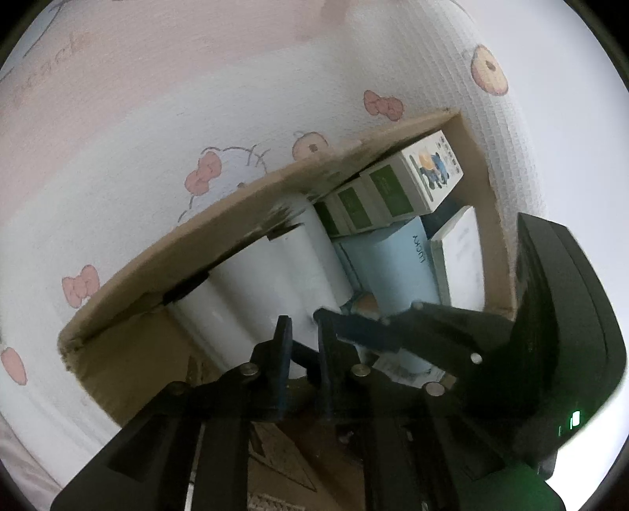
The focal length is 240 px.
Where along the depth axis is the spot at (225, 157), counting from the camera (centimeters)? A rough figure will do.
24 centimetres
Find the depth of the spot at (145, 215). Measure in centimeters. A rough figure will do.
21 centimetres
Tell me the distance between the camera and the spot at (217, 83). Measure in centimeters. A rough figure will do.
22 centimetres
What's the distance to the spot at (339, 73) from the camera position (centimeters)? A rough figure will do.
25 centimetres
how far apart the spot at (302, 138) and the spot at (225, 157)
Measure in centimeters. A rough figure will do.
10 centimetres
